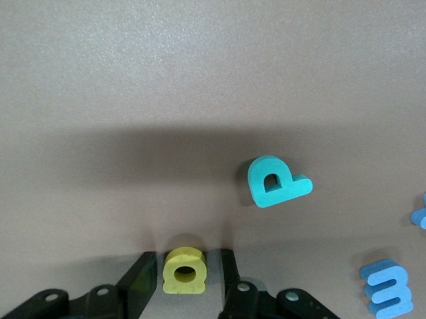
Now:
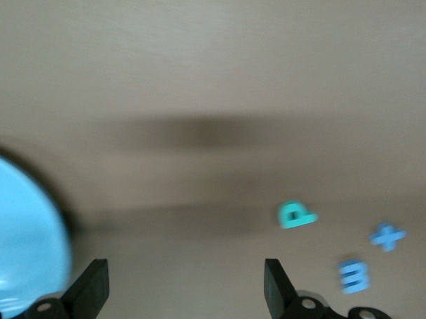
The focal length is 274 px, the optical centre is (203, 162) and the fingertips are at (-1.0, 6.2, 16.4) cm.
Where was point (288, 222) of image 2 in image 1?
[263, 195]
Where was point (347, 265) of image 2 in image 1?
[377, 271]
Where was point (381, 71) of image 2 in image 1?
out of view
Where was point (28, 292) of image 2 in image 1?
out of view
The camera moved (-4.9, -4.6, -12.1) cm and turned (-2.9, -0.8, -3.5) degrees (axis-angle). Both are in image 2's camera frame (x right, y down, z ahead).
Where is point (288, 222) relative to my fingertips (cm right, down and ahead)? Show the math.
In image 1: (263, 195)
Lens distortion: small
Corrected for the turn = (263, 195) rotated by (2.9, 0.8, 3.5) degrees = (265, 185)
Parallax in y = 185 − 222 = -37 px
Pixels from centre = 185 − 162 = 23 px
Depth = (focal length × move down − pixels from centre × move ahead) ÷ parallax = (274 × (-4.6) − 23 × (-12.1)) ÷ (-37) = (-1260.4 − (-278.3)) ÷ (-37) = -982.1 ÷ (-37) = 26.5 cm
Right of the camera = (x − centre x) × depth ÷ focal length = (288 − 203) × 26.5 ÷ 274 = 8.2 cm
Down from the camera = (y − centre y) × depth ÷ focal length = (222 − 162) × 26.5 ÷ 274 = 5.8 cm
Offset = (right, down, depth) − fingertips = (8.2, 5.8, 26.5) − (-1.0, 6.2, 16.4) = (9.2, -0.4, 10.1) cm
Between the fingers? no
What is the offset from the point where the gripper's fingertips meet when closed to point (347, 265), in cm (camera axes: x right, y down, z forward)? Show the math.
In image 1: (377, 271)
Lens distortion: small
Corrected for the turn = (377, 271) rotated by (2.9, 0.8, 3.5) degrees = (372, 266)
Parallax in x = 372 − 347 = 25 px
Pixels from centre = 372 − 203 = 169 px
Depth = (focal length × move right − pixels from centre × move ahead) ÷ parallax = (274 × (-4.9) − 169 × (-12.1)) ÷ 25 = (-1342.6 − (-2044.9)) ÷ 25 = 702.3 ÷ 25 = 28.1 cm
Right of the camera ≈ 14.9 cm
Down from the camera ≈ 10.7 cm
Offset = (right, down, depth) − fingertips = (14.9, 10.7, 28.1) − (-1.0, 6.2, 16.4) = (15.9, 4.5, 11.7) cm
Between the fingers? no
